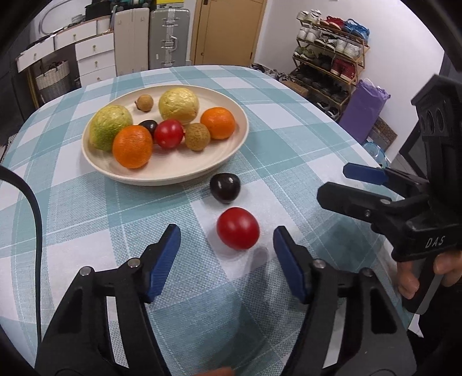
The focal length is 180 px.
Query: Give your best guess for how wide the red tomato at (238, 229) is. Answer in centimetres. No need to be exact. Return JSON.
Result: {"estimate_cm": 3}
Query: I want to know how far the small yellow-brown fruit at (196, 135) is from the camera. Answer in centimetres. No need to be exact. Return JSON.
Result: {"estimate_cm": 17}
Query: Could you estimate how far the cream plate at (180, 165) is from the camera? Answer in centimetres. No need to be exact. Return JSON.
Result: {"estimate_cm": 17}
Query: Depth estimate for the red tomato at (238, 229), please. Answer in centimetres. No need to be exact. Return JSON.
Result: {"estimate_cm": 11}
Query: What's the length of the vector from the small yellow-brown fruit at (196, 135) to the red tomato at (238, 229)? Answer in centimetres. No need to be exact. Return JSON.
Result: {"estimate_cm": 10}
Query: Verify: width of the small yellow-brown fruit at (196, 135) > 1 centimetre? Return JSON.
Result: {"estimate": true}
